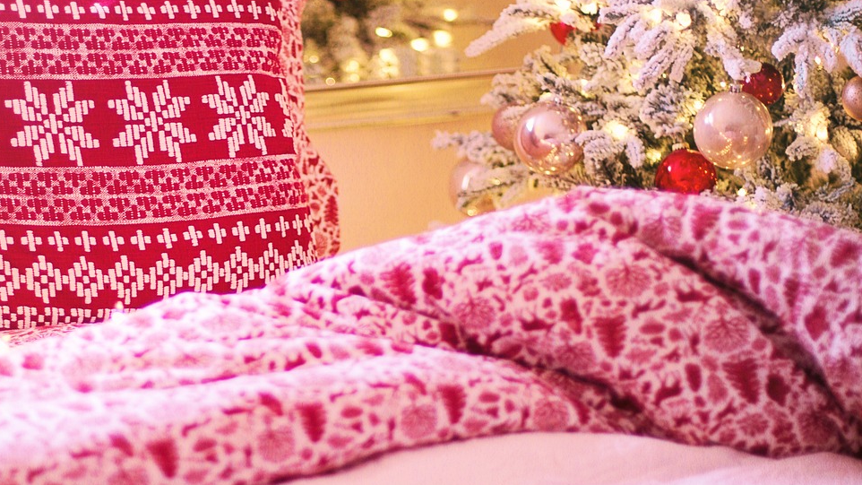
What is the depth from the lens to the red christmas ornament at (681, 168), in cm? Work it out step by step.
Opposite edges: (655, 174), (716, 174)
Physical size across the line of sight ≈ 10.1 cm
Size in the image = 716 - 655 = 61 px
Focal length ≈ 1360 px
Depth = focal length · physical size / size in the image = 1360 · 10.1 / 61 = 225.2 cm
